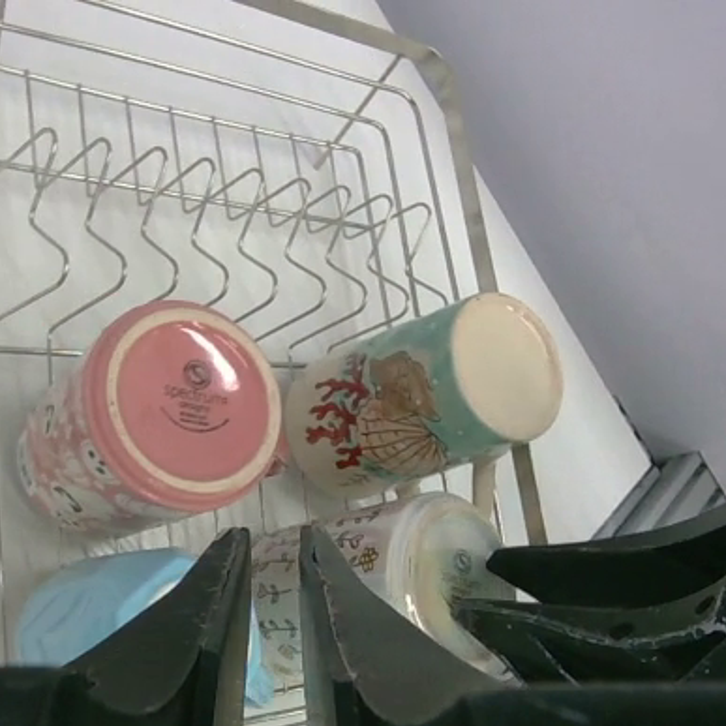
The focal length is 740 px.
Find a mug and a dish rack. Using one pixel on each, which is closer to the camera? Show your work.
Mug: pixel (160, 430), depth ≈ 27.8 cm
Dish rack: pixel (177, 160), depth ≈ 47.8 cm
Compare the depths: 27.8 < 47.8
Closer to the camera: mug
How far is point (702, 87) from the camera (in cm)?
54.5
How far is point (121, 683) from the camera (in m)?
0.07
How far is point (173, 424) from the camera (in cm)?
28.3
